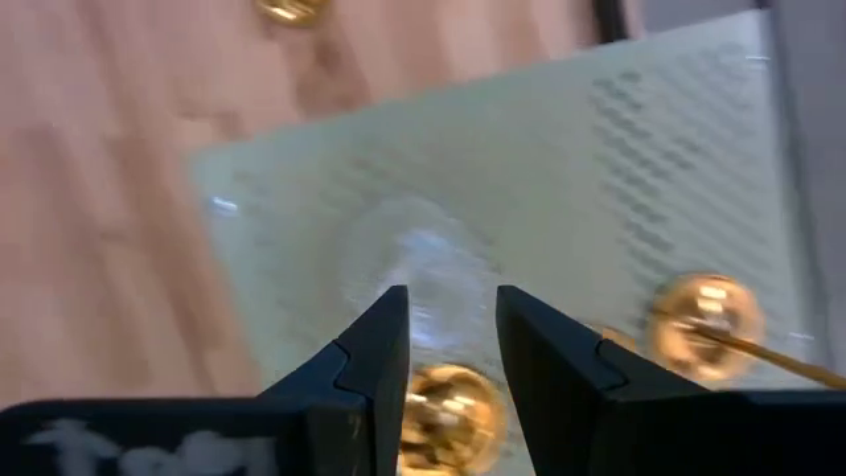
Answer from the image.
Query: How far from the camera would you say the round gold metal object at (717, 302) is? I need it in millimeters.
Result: About 249 mm.
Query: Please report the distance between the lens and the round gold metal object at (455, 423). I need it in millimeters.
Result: About 231 mm.
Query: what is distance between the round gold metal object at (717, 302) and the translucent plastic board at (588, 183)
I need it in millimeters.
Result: About 106 mm.
